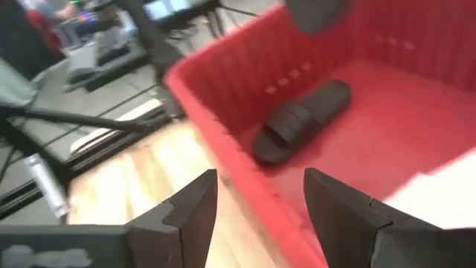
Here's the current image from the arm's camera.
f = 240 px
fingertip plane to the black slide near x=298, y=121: 326 millimeters.
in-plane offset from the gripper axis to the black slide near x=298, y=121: Right 98 millimeters; down 75 millimeters.
